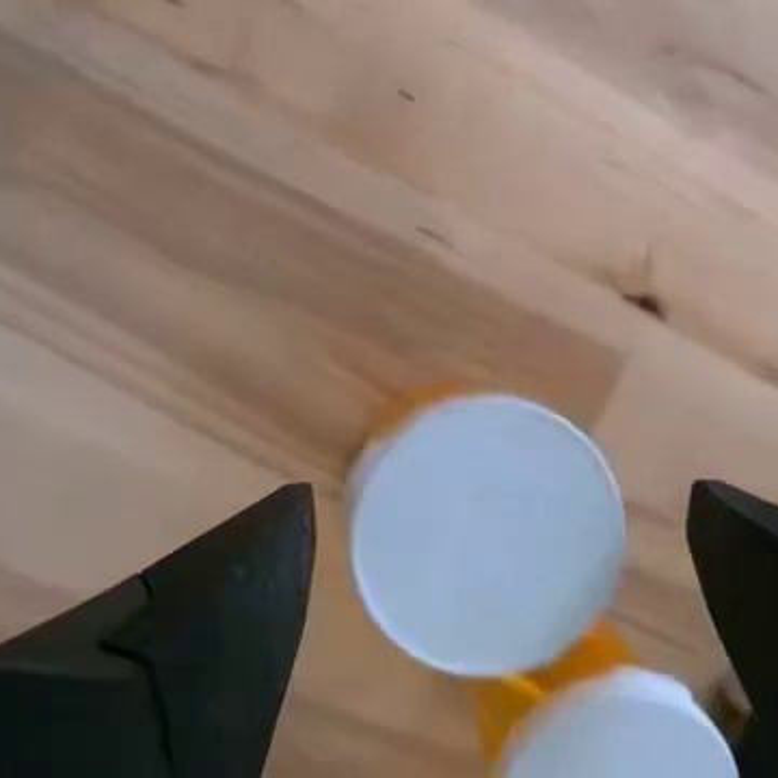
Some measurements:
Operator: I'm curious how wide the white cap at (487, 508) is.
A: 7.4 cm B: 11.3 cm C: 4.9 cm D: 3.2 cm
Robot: C: 4.9 cm
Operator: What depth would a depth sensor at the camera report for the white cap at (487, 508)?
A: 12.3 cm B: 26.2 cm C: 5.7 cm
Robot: A: 12.3 cm
